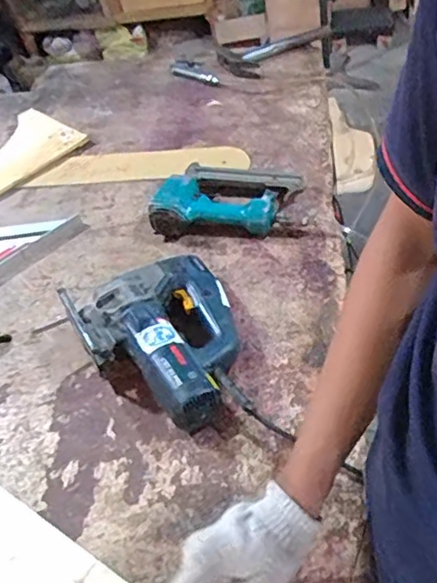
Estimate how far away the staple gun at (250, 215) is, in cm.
91.3
